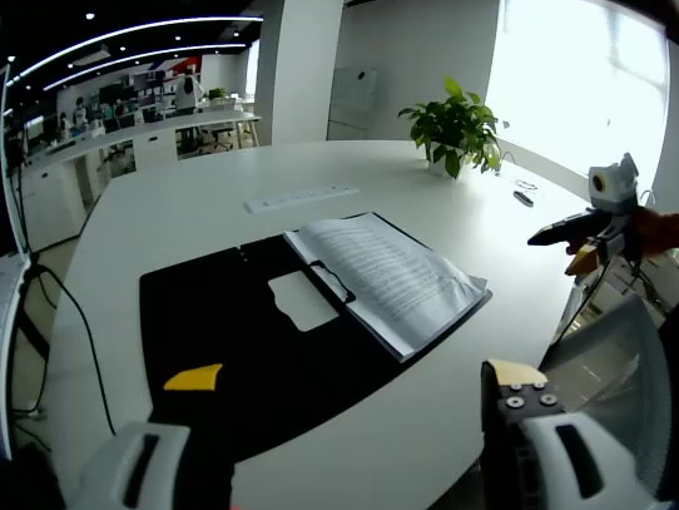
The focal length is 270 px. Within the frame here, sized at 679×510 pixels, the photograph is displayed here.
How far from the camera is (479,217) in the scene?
646mm

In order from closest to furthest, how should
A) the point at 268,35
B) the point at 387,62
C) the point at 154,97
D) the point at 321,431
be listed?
1. the point at 321,431
2. the point at 268,35
3. the point at 387,62
4. the point at 154,97

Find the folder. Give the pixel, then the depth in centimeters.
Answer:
[264, 347], 28.5 centimeters

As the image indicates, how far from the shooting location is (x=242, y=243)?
0.451 metres

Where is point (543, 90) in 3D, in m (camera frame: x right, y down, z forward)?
(1.778, -1.449, 1.462)

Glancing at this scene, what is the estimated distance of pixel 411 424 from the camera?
219 millimetres

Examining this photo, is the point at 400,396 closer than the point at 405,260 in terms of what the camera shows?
Yes

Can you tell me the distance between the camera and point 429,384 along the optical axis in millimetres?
258

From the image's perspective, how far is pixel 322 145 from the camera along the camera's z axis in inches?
44.45

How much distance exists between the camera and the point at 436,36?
1.979 m

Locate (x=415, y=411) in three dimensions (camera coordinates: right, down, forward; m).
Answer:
(0.076, 0.163, 0.231)

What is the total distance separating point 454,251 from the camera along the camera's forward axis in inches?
19.24

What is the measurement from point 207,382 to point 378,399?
0.209 m

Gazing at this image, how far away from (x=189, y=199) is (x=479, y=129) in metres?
0.930

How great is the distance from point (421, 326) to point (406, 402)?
0.104 m

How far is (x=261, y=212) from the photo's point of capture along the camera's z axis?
21.73 inches

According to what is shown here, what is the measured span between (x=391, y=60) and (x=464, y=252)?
308.3 centimetres

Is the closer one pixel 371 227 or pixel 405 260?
pixel 405 260
